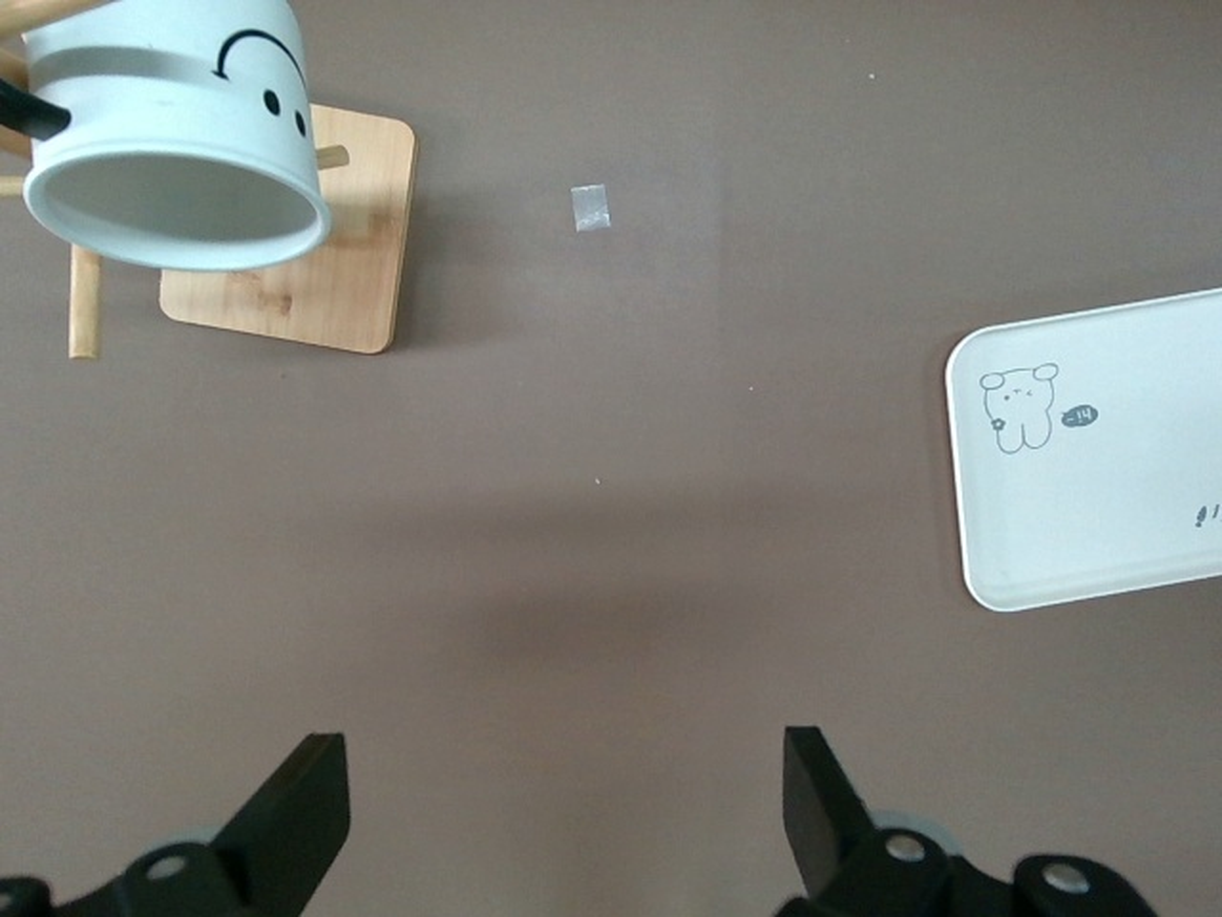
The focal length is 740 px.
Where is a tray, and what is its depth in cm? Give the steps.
Position in the image: (1089, 411)
Endpoints: (1081, 314), (1106, 592)
Size in pixels = √((1106 − 1081)² + (592 − 314)²) = 279 px
Real size ≈ 21.5 cm
Distance = focal length × real size ÷ size in pixels = 740 × 21.5 ÷ 279 = 57.0 cm
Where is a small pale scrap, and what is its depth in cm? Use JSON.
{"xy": [592, 214], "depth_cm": 52.2}
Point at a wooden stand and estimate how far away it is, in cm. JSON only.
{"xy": [333, 297], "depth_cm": 51.3}
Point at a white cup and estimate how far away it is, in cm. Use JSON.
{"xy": [163, 109], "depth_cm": 23.0}
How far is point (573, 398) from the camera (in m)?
0.541
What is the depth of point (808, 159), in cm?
52.0
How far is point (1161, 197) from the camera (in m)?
0.531
